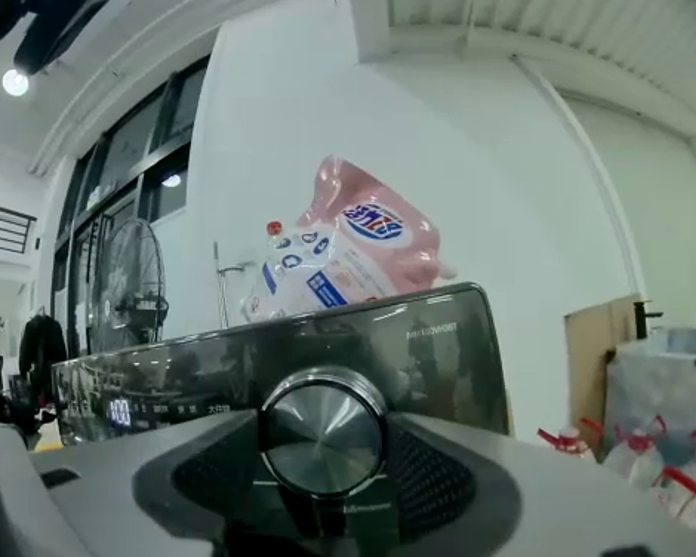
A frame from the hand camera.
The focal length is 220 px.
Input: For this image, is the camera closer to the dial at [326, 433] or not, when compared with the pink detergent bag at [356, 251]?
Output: yes
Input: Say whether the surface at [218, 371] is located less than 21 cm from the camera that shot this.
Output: yes
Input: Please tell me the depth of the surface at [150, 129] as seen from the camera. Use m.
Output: 1.90 m
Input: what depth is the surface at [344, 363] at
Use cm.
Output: 12 cm
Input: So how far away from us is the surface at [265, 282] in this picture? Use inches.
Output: 9 in
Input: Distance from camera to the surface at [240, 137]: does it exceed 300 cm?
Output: no
